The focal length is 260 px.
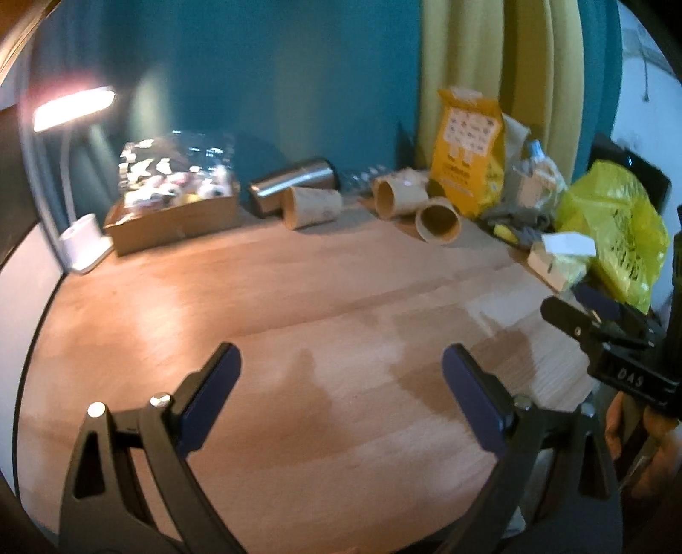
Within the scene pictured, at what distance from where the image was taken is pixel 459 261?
382mm

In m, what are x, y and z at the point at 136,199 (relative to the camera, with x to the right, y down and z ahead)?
(-0.326, -0.125, 0.310)

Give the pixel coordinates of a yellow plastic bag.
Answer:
(614, 230)

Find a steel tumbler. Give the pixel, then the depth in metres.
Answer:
(294, 177), 0.441 metres

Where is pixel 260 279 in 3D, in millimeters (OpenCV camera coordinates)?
(-105, 3, 332)

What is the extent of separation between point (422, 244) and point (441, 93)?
328mm

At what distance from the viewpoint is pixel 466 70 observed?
42.7 centimetres

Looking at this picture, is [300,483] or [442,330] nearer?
[300,483]

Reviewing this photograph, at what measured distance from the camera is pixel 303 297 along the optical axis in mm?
312

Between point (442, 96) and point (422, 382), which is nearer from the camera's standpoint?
point (422, 382)

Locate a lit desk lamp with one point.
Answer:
(73, 107)

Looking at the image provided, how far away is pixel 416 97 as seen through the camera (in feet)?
1.64

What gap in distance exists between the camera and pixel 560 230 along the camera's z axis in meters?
0.37

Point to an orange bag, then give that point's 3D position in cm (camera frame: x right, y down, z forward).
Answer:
(467, 154), at (25.1, -24.3, 43.2)

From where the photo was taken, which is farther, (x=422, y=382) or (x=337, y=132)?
(x=337, y=132)

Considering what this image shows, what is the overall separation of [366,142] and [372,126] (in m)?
0.04

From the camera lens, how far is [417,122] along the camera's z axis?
0.55m

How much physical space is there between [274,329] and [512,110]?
2.696 ft

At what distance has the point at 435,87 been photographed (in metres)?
0.47

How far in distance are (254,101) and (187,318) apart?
0.40m

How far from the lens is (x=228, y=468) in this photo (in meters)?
0.16
